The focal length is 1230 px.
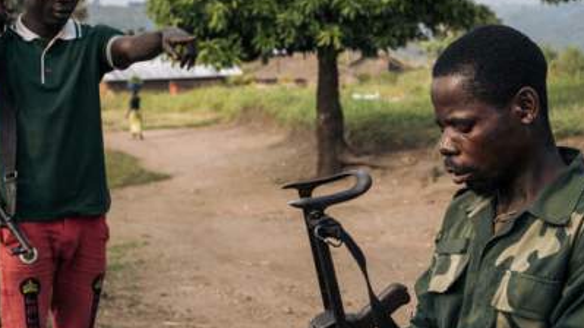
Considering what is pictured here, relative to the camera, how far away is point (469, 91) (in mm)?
2406

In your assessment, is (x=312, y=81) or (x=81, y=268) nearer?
(x=81, y=268)

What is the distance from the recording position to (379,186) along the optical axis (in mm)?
16647

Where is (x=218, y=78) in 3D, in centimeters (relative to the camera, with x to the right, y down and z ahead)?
(-293, -345, 4994)

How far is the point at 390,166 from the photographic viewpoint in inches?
705

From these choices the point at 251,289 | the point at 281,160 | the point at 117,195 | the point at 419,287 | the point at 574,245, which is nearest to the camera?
the point at 574,245

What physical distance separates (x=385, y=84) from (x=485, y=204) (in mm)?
34120

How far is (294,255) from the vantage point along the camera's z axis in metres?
11.9

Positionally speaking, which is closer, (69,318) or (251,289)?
(69,318)

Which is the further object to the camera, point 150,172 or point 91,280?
point 150,172

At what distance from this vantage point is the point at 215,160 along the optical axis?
830 inches

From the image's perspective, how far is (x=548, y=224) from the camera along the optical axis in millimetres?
2350

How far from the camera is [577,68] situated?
30.3 m

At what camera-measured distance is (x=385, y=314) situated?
2.40 meters

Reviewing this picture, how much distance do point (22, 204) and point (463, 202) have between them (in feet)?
7.30

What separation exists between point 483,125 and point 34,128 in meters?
2.52

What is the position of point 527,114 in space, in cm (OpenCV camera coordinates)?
(47, -10, 243)

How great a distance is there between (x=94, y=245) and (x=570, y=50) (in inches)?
1117

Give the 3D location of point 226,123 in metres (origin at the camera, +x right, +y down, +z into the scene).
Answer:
(-1.52, -0.94, 28.83)

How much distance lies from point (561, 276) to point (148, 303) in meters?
7.28

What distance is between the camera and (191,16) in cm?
1652

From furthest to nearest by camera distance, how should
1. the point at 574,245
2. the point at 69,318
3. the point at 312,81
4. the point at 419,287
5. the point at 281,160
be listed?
the point at 312,81
the point at 281,160
the point at 69,318
the point at 419,287
the point at 574,245

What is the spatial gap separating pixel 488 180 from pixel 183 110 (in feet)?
102
